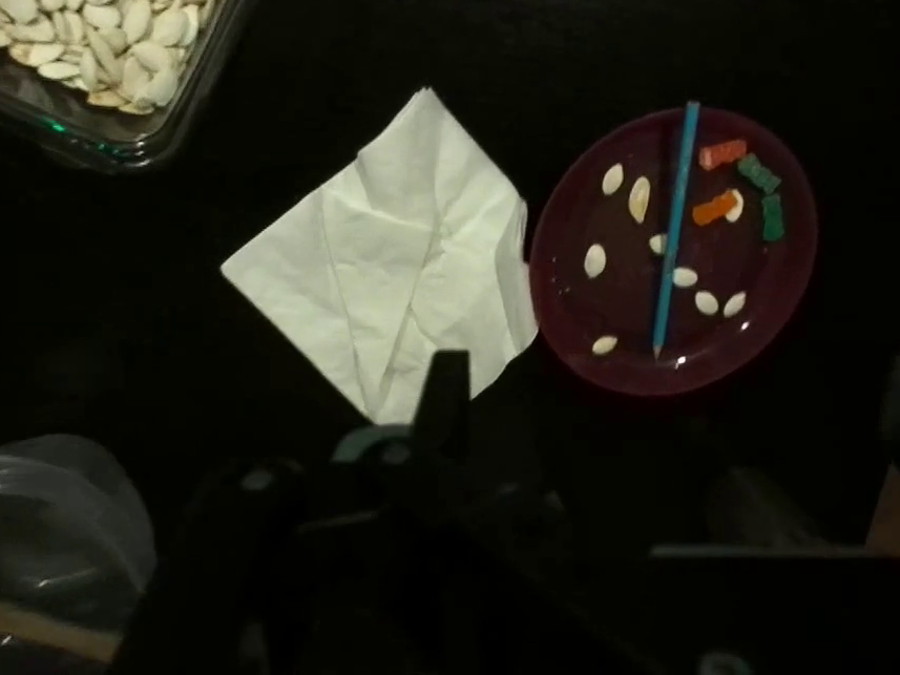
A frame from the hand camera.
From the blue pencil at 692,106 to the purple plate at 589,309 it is 13.9 cm.
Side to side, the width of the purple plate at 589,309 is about 19.0 cm.
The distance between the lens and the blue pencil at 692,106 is 45.0 cm.
